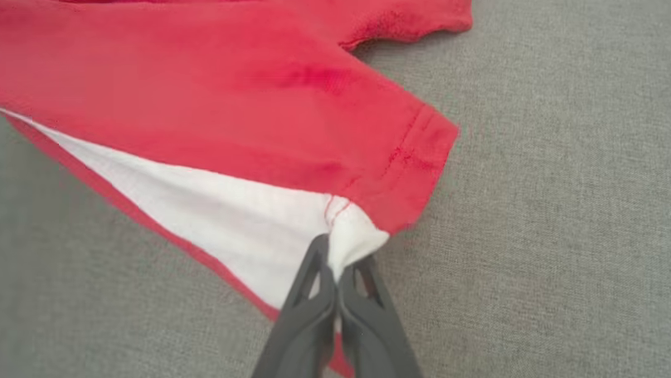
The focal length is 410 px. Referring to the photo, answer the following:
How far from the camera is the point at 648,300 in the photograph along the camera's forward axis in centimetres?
17.5

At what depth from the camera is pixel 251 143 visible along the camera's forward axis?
17.8cm

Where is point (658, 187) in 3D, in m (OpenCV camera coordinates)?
(0.166, -0.001, 0.200)

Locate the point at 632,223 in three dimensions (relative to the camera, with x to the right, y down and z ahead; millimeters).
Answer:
(147, 16, 192)

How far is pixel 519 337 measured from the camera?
176 mm

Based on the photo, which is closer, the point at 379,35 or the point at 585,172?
the point at 585,172

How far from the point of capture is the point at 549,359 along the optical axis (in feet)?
0.558

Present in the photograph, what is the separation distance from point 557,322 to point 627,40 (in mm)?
190

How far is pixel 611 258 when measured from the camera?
186mm

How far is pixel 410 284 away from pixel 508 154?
0.293ft

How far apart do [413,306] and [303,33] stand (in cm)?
15.3

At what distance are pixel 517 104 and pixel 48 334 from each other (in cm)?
29.1

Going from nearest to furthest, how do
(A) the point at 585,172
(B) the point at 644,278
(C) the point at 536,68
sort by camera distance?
(B) the point at 644,278
(A) the point at 585,172
(C) the point at 536,68

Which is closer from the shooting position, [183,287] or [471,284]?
[471,284]

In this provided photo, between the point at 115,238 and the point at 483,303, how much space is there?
0.657 ft

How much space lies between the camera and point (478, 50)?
0.844 ft

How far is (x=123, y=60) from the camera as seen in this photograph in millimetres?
217

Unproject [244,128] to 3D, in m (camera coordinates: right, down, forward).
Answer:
(-0.040, -0.027, 0.186)

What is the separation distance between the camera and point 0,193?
25.3 centimetres

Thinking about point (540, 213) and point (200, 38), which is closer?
point (540, 213)

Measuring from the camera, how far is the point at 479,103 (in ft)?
0.776

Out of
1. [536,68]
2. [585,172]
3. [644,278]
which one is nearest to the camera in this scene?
[644,278]

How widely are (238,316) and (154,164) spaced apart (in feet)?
0.272
